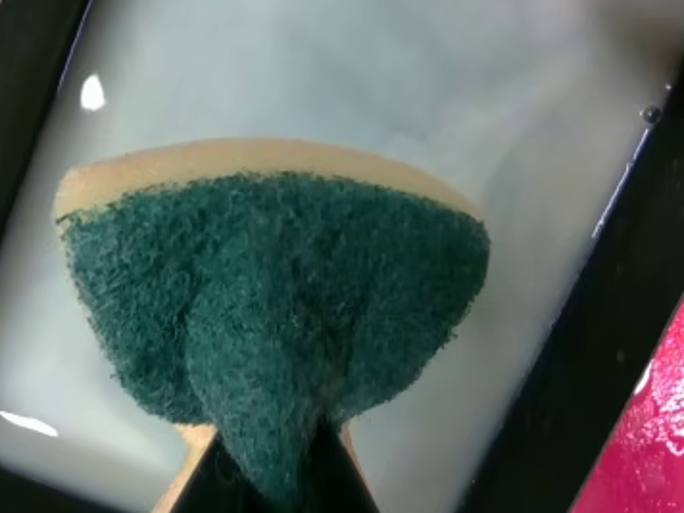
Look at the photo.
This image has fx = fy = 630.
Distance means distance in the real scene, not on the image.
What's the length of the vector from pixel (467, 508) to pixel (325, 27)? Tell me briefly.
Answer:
~16.1 centimetres
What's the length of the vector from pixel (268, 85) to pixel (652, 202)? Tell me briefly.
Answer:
~11.7 centimetres
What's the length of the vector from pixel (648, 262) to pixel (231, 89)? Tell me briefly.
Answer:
~12.9 centimetres
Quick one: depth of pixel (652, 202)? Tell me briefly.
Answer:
Depth: 18.9 centimetres.
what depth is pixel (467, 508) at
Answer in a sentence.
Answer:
It's 21.4 centimetres away.
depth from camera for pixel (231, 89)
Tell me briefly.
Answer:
Around 18.4 centimetres.
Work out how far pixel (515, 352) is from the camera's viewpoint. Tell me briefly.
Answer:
Depth: 20.8 centimetres.
